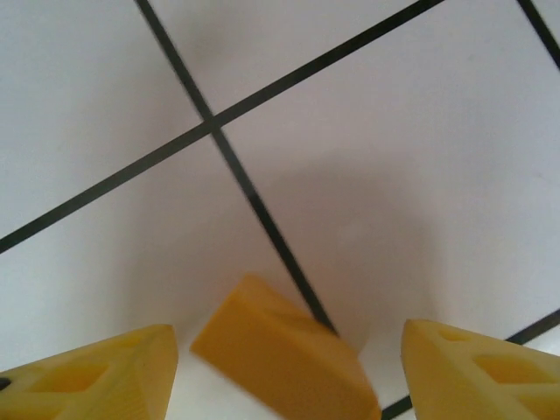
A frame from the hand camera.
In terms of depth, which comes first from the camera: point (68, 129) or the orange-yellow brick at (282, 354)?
The orange-yellow brick at (282, 354).
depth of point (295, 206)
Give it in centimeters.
10.3 centimeters.
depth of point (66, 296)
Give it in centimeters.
10.3 centimeters.
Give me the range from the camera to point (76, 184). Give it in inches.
4.1 inches.
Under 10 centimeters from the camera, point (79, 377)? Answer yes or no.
Yes.
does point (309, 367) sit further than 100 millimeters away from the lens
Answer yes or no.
No.
